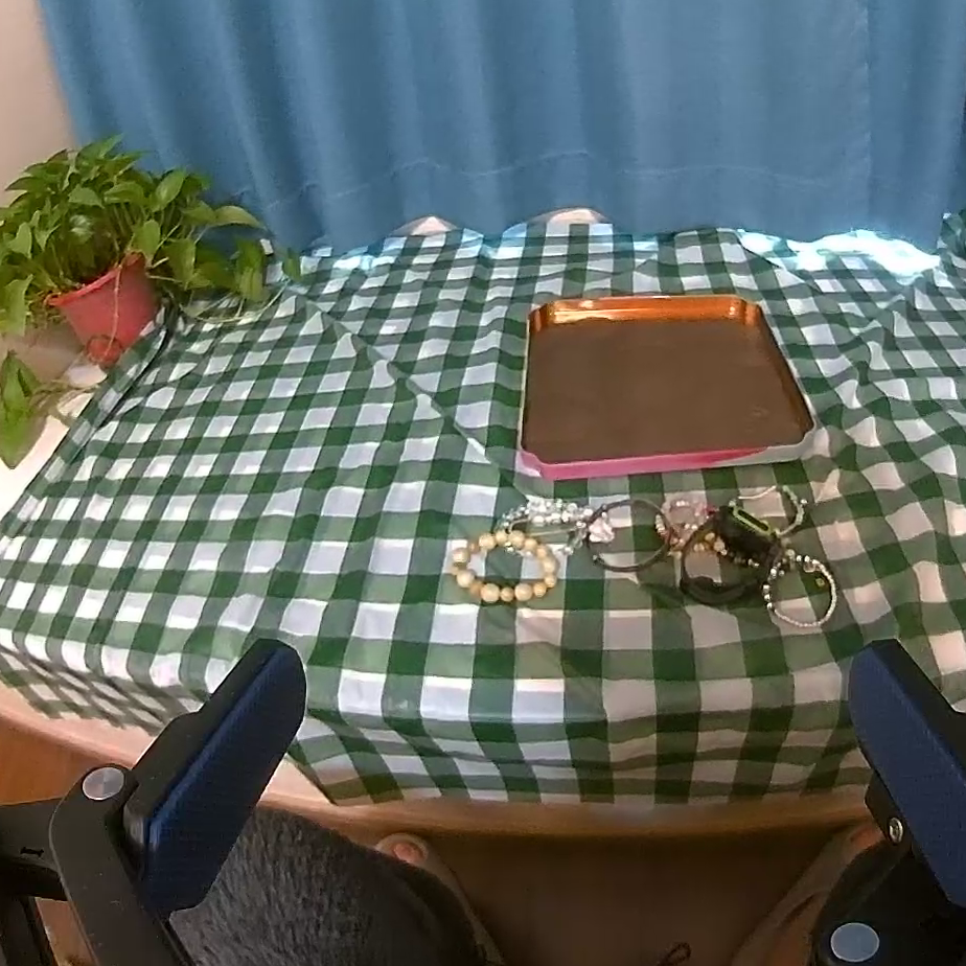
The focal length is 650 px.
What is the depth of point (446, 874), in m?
0.674
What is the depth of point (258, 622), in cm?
42.4
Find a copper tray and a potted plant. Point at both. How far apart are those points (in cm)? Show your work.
Copper tray: at (631, 382), depth ~ 60.3 cm
Potted plant: at (97, 239), depth ~ 59.0 cm
Gap in the image plane ~ 65.9 cm
Depth gap = 60.3 - 59.0 = 1.3 cm
Total distance = sqrt(gap in the image plane**2 + depth gap**2) = sqrt(65.9**2 + 1.3**2) = 65.9 cm
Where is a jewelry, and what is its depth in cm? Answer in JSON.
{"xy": [480, 589], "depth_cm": 43.5}
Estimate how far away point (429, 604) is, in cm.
43.4
